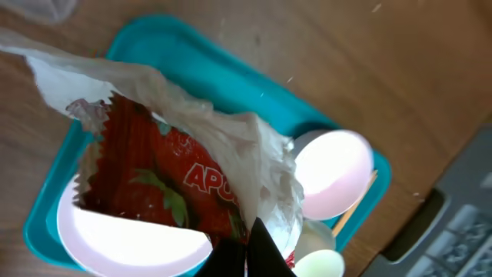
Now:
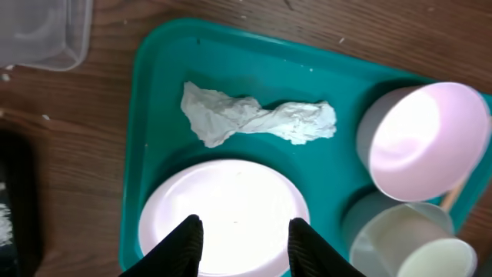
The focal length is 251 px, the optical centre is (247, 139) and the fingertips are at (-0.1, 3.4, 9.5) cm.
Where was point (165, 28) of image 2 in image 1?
[153, 19]
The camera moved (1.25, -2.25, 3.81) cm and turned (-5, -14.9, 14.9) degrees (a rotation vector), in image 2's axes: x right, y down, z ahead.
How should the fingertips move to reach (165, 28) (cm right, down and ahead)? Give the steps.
Same point in image 1: (153, 19)
Lens distortion: small
Without the rotation = (153, 19) rotated by (5, 14.9, -14.9) degrees = (190, 21)
Shift in x = 190 - 165 = 25 px
Pixels from centre = 190 - 247 = -57 px
Depth = (focal length × move right - pixels from centre × move ahead) / shift = (251 × 1.25 - (-57) × 3.81) / 25 = (313.75 - (-217.17)) / 25 = 530.92 / 25 = 21.2 cm
Right of the camera = (x - centre x) × depth / focal length = (165 - 247) × 21.2 / 251 = -6.9 cm
Down from the camera = (y - centre y) × depth / focal length = (28 - 139) × 21.2 / 251 = -9.4 cm
From the fingertips = (right, down, depth) - fingertips = (-6.9, -9.4, 21.2) - (-0.1, 3.4, 9.5) = (-6.8, -12.8, 11.7) cm
Between the fingers? no
